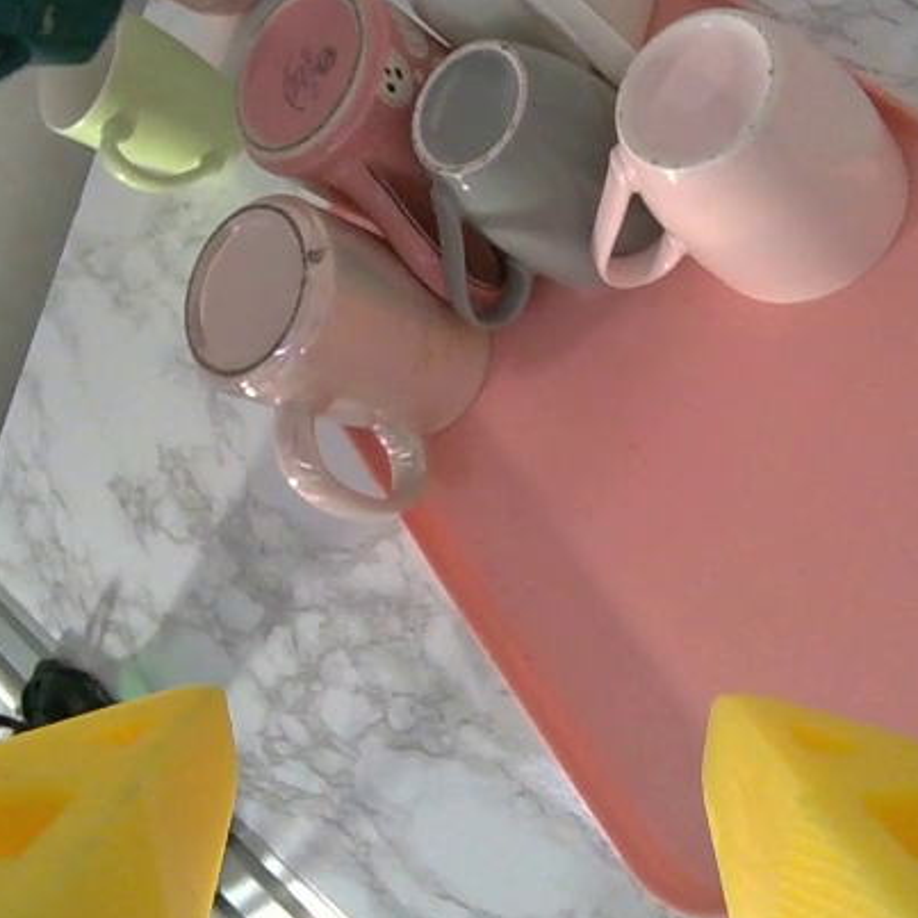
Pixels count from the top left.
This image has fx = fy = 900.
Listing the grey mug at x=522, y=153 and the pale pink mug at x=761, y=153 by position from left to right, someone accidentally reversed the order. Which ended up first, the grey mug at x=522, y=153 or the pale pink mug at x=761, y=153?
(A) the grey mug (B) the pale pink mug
(B) the pale pink mug

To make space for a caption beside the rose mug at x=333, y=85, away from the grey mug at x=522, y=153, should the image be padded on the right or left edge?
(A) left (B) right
(A) left

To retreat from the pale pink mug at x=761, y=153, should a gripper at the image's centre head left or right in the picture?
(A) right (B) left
(B) left

